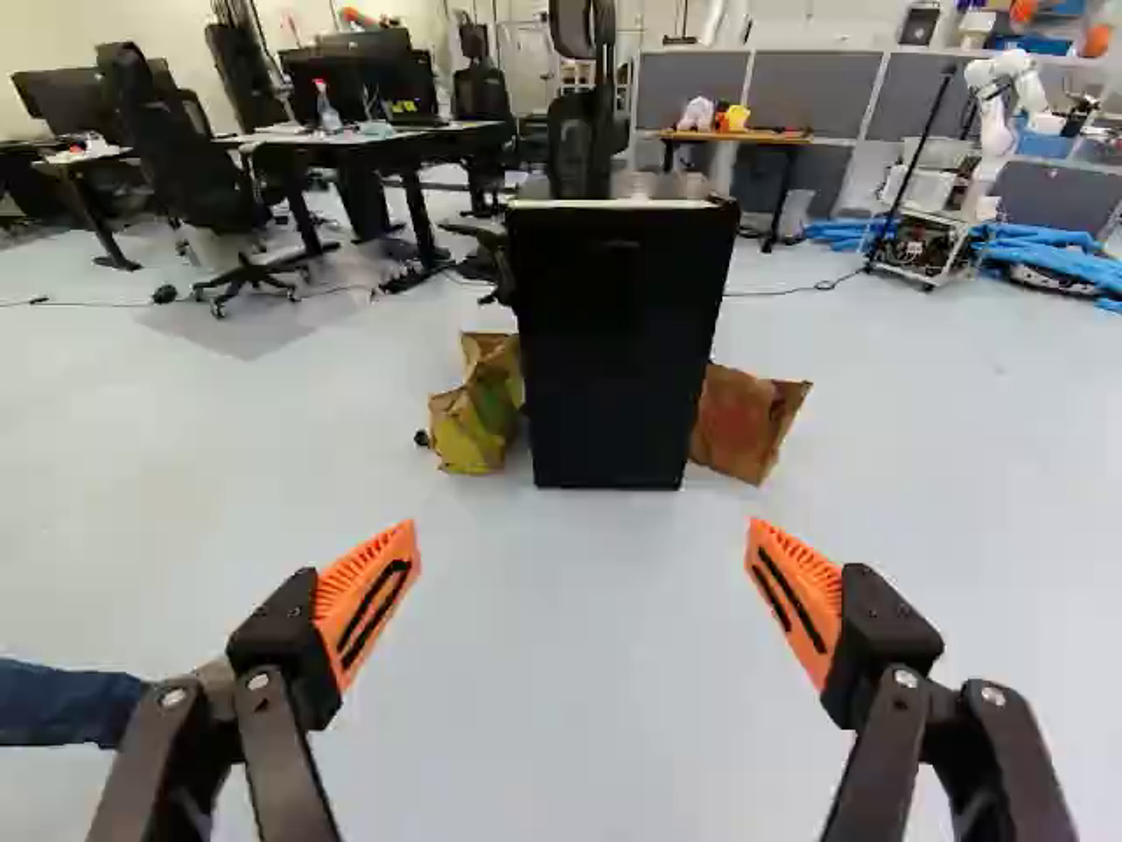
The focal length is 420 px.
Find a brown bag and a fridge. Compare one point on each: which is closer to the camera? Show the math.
Brown bag: at (747, 421), depth ≈ 131.0 cm
Fridge: at (623, 349), depth ≈ 100.8 cm
Comparison: 100.8 < 131.0
Closer to the camera: fridge
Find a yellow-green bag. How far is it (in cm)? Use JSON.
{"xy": [477, 406], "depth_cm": 135.0}
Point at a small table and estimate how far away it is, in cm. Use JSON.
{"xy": [737, 135], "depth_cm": 272.8}
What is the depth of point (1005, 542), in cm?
115.1
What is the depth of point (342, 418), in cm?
161.1
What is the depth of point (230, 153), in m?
2.122
